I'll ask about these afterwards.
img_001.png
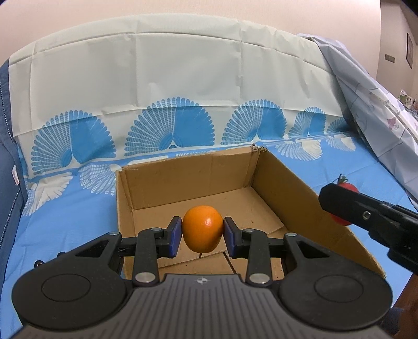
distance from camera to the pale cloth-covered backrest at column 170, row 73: 474 millimetres
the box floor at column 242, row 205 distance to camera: 387 millimetres
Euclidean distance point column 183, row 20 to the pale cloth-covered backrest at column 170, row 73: 174 millimetres
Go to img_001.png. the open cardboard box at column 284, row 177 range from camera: 333 millimetres
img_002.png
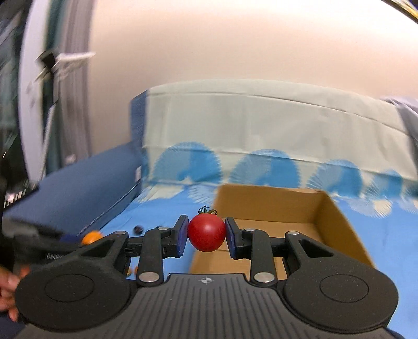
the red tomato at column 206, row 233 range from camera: 131 millimetres
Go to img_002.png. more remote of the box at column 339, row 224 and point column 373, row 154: point column 373, row 154
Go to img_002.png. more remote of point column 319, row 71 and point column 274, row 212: point column 319, row 71
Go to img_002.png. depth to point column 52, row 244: 160 millimetres
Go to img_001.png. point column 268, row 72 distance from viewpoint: 577 millimetres
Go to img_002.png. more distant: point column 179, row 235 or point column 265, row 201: point column 265, row 201
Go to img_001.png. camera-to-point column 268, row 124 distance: 652 millimetres
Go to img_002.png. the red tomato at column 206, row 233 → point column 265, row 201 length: 384 millimetres
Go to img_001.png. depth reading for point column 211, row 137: 601 millimetres
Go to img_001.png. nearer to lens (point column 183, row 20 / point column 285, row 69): point column 183, row 20
